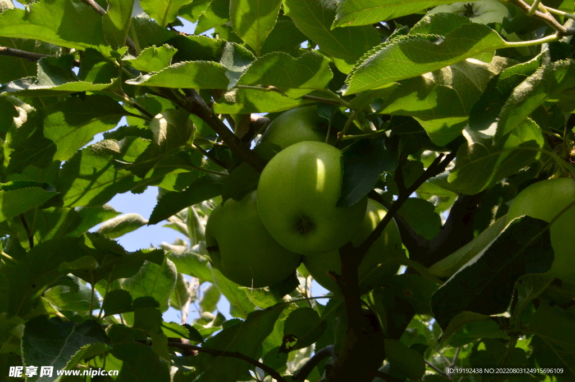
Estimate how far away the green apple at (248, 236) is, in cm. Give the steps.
Endpoints: (218, 205), (273, 284)
True span ≈ 6.2 cm
Span in pixels = √((273 − 218)² + (284 − 205)²) = 96 px
Focal length ≈ 1660 px
Depth = focal length × true span / span in pixels = 1660 × 6.2 / 96 = 107.2 cm
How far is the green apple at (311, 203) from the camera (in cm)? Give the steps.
Endpoints: (311, 141), (311, 254)
True span ≈ 6.9 cm
Span in pixels = 254 − 141 = 113 px
Depth = focal length × true span / span in pixels = 1660 × 6.9 / 113 = 101.4 cm
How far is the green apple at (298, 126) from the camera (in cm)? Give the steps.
Endpoints: (261, 138), (326, 126)
True span ≈ 4.3 cm
Span in pixels = √((326 − 261)² + (138 − 126)²) = 66 px
Depth = focal length × true span / span in pixels = 1660 × 4.3 / 66 = 108.2 cm
